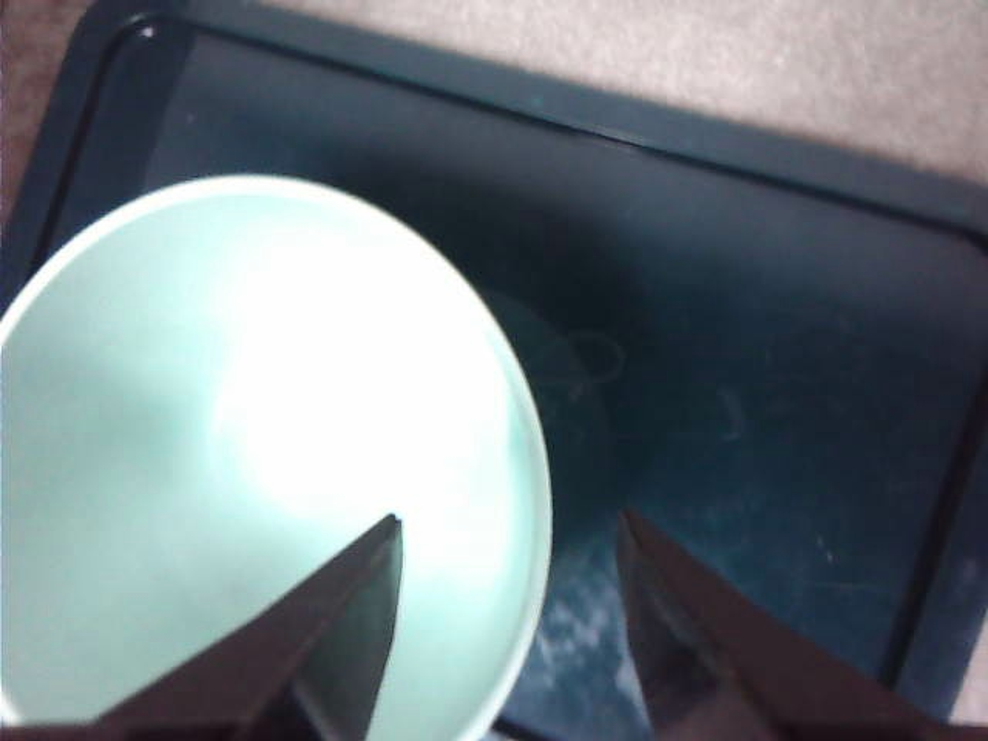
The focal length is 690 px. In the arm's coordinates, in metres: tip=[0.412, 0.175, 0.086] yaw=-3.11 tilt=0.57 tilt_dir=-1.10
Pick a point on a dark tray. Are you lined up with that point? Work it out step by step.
Dark tray: pixel (743, 312)
Where the gripper would land: (521, 532)
Error right in the picture ≈ 0.044 m
Error up in the picture ≈ 0.049 m
Picture right, in the arm's axes = (cos(yaw), sin(yaw)) = (cos(-3.11), sin(-3.11)) = (-1.000, -0.032)
Picture up, in the arm's axes = (-sin(yaw), cos(yaw)) = (0.032, -1.000)
Move = error right × picture right + error up × picture up = 0.044 × (-1.000, -0.032) + 0.049 × (0.032, -1.000) = (-0.042, -0.050) m
Target = tip + move = (0.412, 0.175) + (-0.042, -0.050) = (0.370, 0.125) m
Length of the move = √((-0.042)² + (-0.050)²) = 0.065 m
Lined up (within 0.02 m)? 0.065 ≥ 0.02, so no
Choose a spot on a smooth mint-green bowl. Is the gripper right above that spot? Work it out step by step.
Smooth mint-green bowl: pixel (249, 369)
Where the gripper would land: (521, 532)
Error right in the picture ≈ -0.079 m
Error up in the picture ≈ 0.037 m
Picture right, in the arm's axes = (cos(yaw), sin(yaw)) = (cos(-3.11), sin(-3.11)) = (-1.000, -0.032)
Picture up, in the arm's axes = (-sin(yaw), cos(yaw)) = (0.032, -1.000)
Move = error right × picture right + error up × picture up = -0.079 × (-1.000, -0.032) + 0.037 × (0.032, -1.000) = (0.080, -0.034) m
Target = tip + move = (0.412, 0.175) + (0.080, -0.034) = (0.492, 0.141) m
Length of the move = √(0.080² + (-0.034)²) = 0.087 m
Lined up (within 0.02 m)? 0.087 ≥ 0.02, so no
